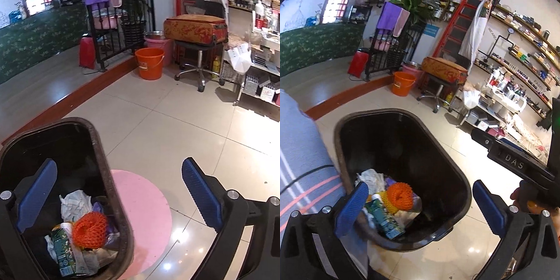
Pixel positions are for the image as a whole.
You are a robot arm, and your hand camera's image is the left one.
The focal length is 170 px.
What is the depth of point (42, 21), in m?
1.990
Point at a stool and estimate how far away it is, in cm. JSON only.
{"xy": [200, 59], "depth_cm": 138.5}
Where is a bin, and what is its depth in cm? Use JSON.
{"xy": [75, 121], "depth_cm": 31.2}
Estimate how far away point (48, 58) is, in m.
2.291
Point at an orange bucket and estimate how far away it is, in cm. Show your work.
Location: (150, 64)
Endpoints: (137, 63), (164, 62)
Span in the image = √((164 - 137)² + (63 - 62)²) = 27 px
Real span ≈ 25.7 cm
Distance = focal length × real span / span in the image = 170 × 25.7 / 27 = 161.8 cm
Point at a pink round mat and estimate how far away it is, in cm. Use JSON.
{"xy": [142, 212], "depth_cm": 40.2}
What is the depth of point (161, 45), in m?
1.596
